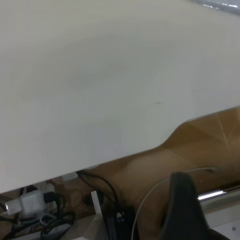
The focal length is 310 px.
1. The spot at pixel column 136, row 57 to the power strip at pixel column 33, row 205, how far? Round it. Say it as you would aloud.
Seventy-seven centimetres
2. The spot at pixel column 167, row 38 to the spot at pixel column 228, row 147, how far? Round it. Say it as you would aloud.
Eighty-six centimetres
3. The spot at pixel column 220, row 200 to the spot at pixel column 146, row 98, how far? Round it. Say it as you would aloud.
Fifty-three centimetres
4. The spot at pixel column 40, row 133 to the spot at pixel column 15, row 224, how far? Round it. Say it as you would aloud.
Seventy-nine centimetres
5. Work out how far the power strip at pixel column 33, row 205 is from the camera's viewpoint. Round it. Say it as you would aloud.
One hundred four centimetres
6. What's the depth to the spot at pixel column 136, row 57? Round it. Say it as you would aloud.
Forty-five centimetres
7. What distance is the spot at pixel column 146, row 98 from the camera at? Round it. Say it as you would aloud.
Forty-four centimetres
8. What distance separates the spot at pixel column 15, row 224 from the camera? Round it. Say it as you would aloud.
One hundred nine centimetres
